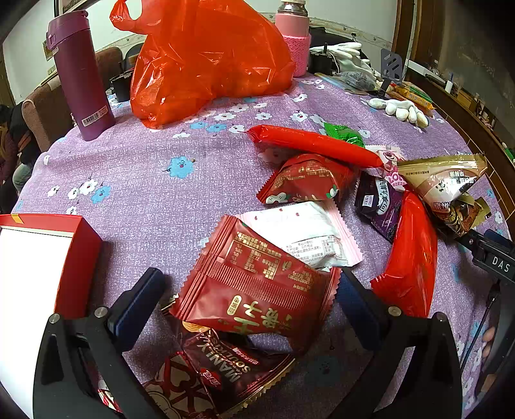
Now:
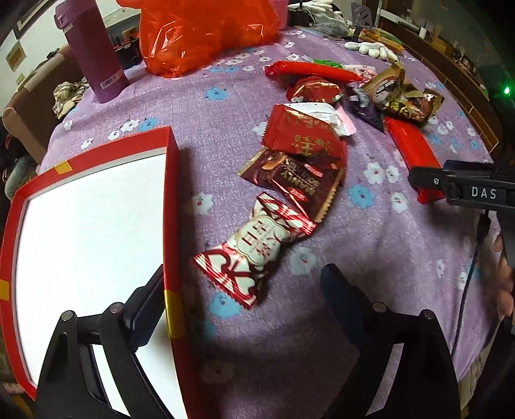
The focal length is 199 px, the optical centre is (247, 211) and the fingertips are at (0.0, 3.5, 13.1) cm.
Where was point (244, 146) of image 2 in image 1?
[180, 269]
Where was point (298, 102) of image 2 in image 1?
[274, 205]
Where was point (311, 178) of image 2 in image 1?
[239, 362]
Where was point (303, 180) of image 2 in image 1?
[228, 361]
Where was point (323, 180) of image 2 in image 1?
[257, 367]
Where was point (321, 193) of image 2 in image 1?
[249, 380]
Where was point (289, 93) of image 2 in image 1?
[267, 184]
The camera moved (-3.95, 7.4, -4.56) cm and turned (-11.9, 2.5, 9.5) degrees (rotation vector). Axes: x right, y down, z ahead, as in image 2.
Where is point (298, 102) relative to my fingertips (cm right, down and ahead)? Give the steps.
Match in image 1: (274, 205)
Lens distortion: too large to triangulate
Depth ≈ 17.5 cm
Right of the camera ≈ 5.2 cm
Down from the camera ≈ -11.0 cm
Offset = (right, down, depth) - fingertips = (5.2, -11.0, 17.5) - (0.0, 3.5, 13.1) = (5.2, -14.5, 4.4) cm
Would the fingertips close on that exact spot? no
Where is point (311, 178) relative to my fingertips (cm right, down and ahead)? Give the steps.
Match in image 1: (239, 362)
Lens distortion: too large to triangulate
Depth ≈ 12.7 cm
Right of the camera = (x - centre x) · depth / focal length = (311 - 247) · 12.7 / 199 = 4.1 cm
Down from the camera = (y - centre y) · depth / focal length = (178 - 211) · 12.7 / 199 = -2.1 cm
Offset = (right, down, depth) - fingertips = (4.1, -2.1, 12.7) - (0.0, 3.5, 13.1) = (4.1, -5.6, -0.4) cm
Would the fingertips close on that exact spot? no
